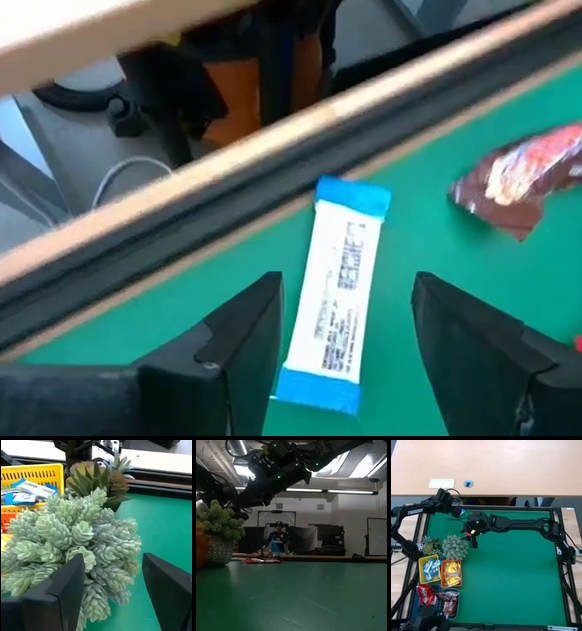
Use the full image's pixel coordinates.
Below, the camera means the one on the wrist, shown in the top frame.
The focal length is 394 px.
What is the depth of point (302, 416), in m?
0.16
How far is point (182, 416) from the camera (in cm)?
4.5
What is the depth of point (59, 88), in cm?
97.2
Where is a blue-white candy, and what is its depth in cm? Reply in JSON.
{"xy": [333, 308], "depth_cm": 16.0}
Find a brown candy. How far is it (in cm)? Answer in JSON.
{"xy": [540, 175], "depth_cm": 16.9}
